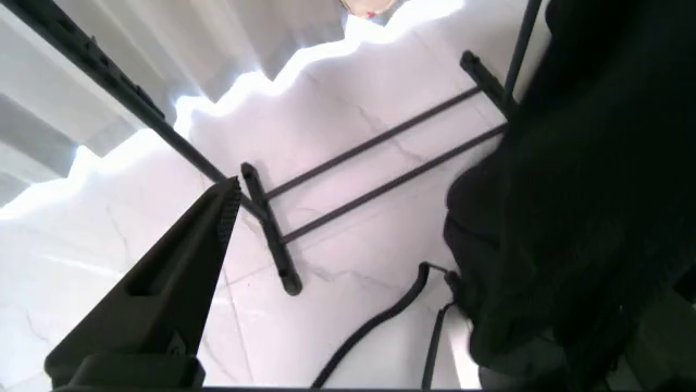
Prompt: Could you estimate how far point (181, 69) is from the camera?
Response: 1.064 meters.

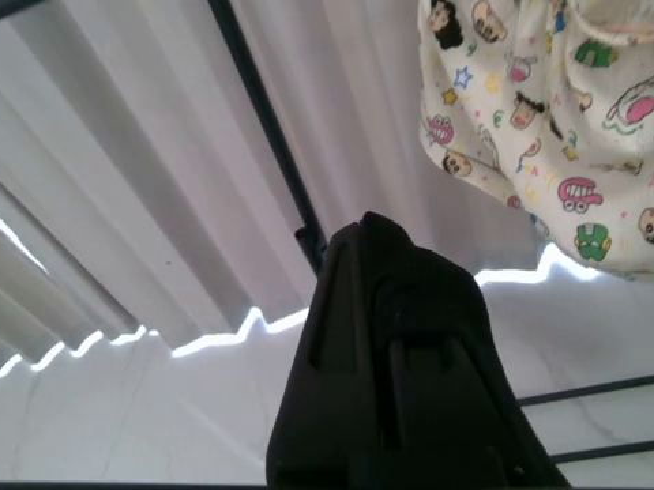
Prompt: Could you estimate how far point (90, 44) is from the camera?
Response: 0.956 meters.

